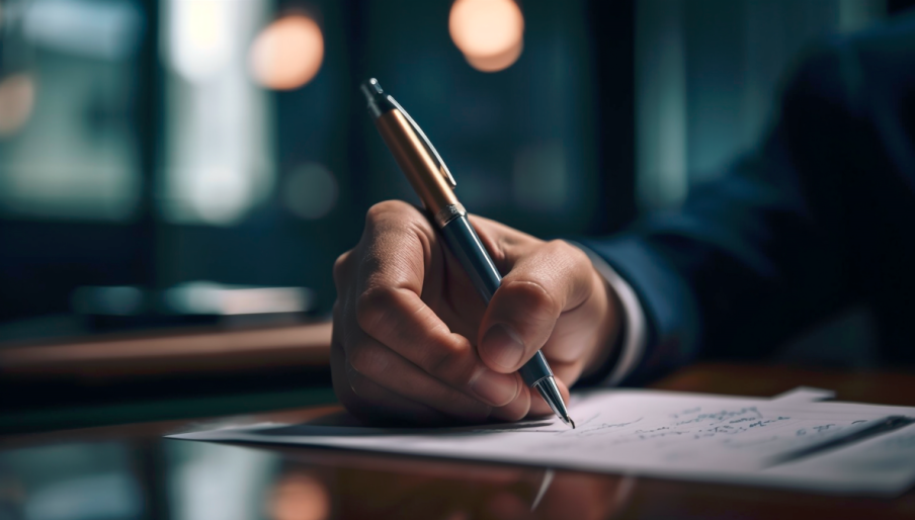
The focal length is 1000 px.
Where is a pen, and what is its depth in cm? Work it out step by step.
Position in the image: (451, 218)
Edges: (369, 81), (573, 427)
Size in the image = sqrt((573 - 369)^2 + (427 - 81)^2) = 402 px
True size ≈ 13.2 cm
Distance = focal length * true size / size in the image = 1000 * 13.2 / 402 = 32.8 cm
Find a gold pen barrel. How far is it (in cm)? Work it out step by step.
Position in the image: (415, 162)
Edges: (384, 113), (445, 207)
Size in the image = sqrt((445 - 384)^2 + (207 - 113)^2) = 112 px
True size ≈ 3.7 cm
Distance = focal length * true size / size in the image = 1000 * 3.7 / 112 = 33.0 cm
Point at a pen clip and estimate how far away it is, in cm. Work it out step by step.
Position in the image: (427, 145)
Edges: (392, 96), (455, 186)
Size in the image = sqrt((455 - 392)^2 + (186 - 96)^2) = 110 px
True size ≈ 3.7 cm
Distance = focal length * true size / size in the image = 1000 * 3.7 / 110 = 33.6 cm
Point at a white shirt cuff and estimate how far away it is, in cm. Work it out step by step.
Position in the image: (629, 320)
Edges: (589, 249), (634, 368)
Size in the image = sqrt((634 - 589)^2 + (368 - 249)^2) = 127 px
True size ≈ 5.2 cm
Distance = focal length * true size / size in the image = 1000 * 5.2 / 127 = 40.9 cm
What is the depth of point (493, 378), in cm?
28.9
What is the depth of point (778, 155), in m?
0.593
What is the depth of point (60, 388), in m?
0.372
